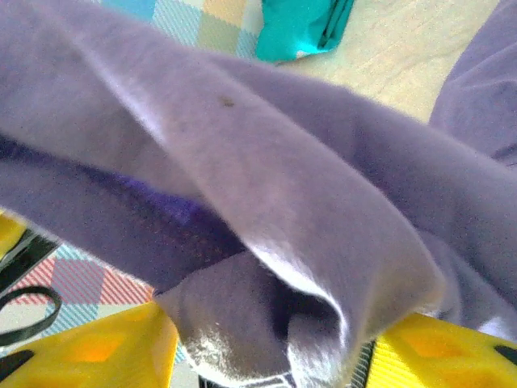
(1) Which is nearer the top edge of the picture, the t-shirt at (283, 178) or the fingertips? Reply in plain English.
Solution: The t-shirt at (283, 178) is nearer the top of the picture than the fingertips.
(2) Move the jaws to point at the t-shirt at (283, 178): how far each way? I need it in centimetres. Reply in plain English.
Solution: About 0.5 cm to the right and 4.5 cm up.
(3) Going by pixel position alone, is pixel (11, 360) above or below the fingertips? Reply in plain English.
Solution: In the photo, pixel (11, 360) is below the fingertips.
